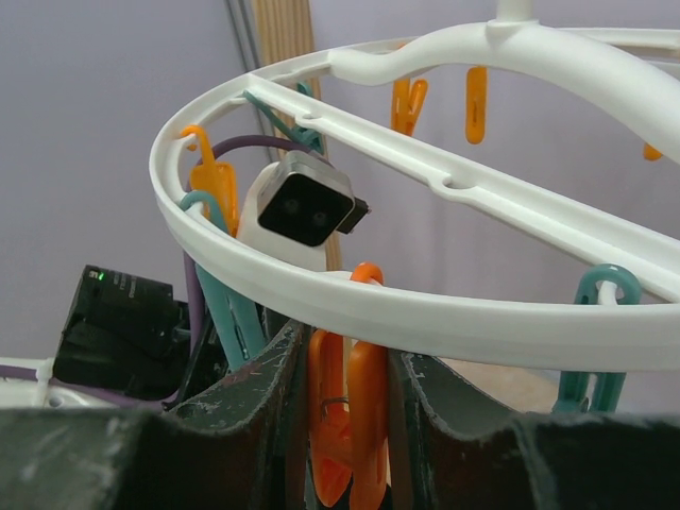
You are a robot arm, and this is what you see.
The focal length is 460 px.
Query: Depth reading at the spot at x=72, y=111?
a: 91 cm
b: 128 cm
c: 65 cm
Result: c: 65 cm
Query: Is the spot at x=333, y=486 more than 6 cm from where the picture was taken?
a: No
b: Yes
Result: b: Yes
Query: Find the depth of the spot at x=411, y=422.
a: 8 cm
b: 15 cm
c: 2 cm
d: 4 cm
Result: a: 8 cm
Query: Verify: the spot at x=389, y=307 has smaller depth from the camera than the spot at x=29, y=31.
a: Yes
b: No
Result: a: Yes
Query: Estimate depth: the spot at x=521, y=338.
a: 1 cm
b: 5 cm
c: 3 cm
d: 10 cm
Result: d: 10 cm
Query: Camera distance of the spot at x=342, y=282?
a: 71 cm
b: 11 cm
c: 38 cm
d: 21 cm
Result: b: 11 cm
